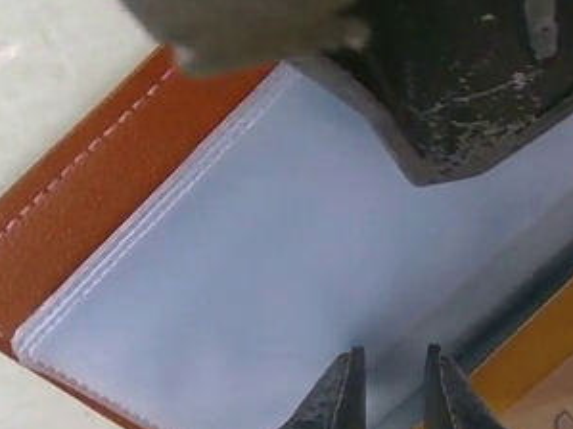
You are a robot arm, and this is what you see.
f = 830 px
which nearer the spot at (485, 338) or the spot at (568, 48) ... the spot at (568, 48)
the spot at (64, 246) depth estimate ... 5.4 in
dist the spot at (83, 169) to the spot at (58, 248) ... 0.6 in
the spot at (150, 146) camera depth ... 5.2 in
camera-to-spot at (232, 328) distance ... 5.7 in
the spot at (83, 169) distance to camera ... 5.2 in
the spot at (58, 248) z-depth ... 5.4 in
